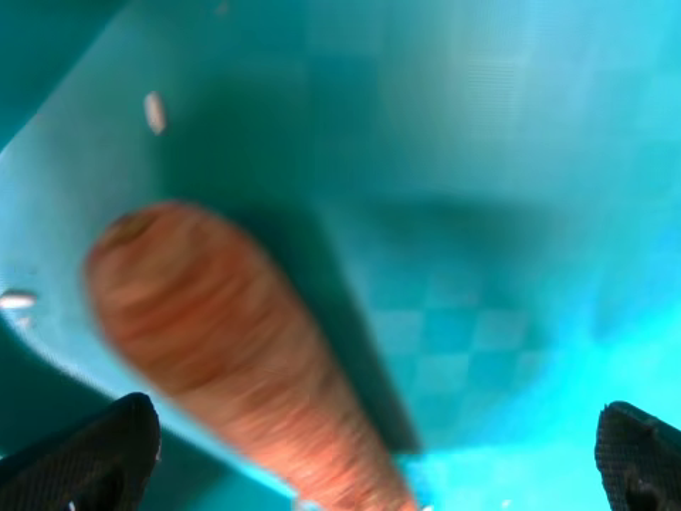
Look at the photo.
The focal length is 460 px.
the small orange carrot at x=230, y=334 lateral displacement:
left: 0.03 m
